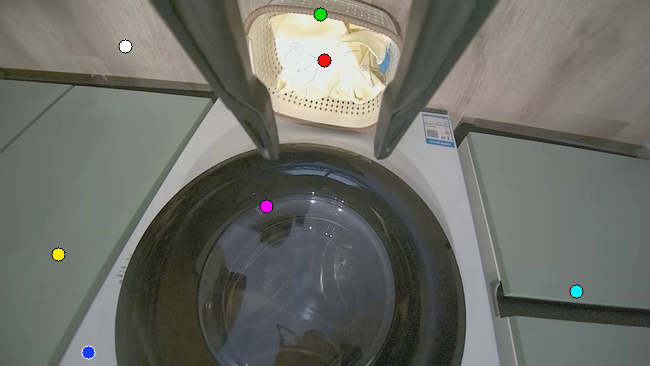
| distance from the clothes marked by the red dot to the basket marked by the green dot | 11.3 cm |
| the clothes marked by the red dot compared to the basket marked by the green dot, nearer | the basket |
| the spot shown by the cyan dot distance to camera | 39.2 cm |
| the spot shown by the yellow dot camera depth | 38.0 cm |
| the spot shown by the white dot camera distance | 62.6 cm |
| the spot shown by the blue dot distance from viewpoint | 30.8 cm |
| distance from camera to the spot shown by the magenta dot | 46.8 cm |
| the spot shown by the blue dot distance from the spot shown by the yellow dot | 17.9 cm |
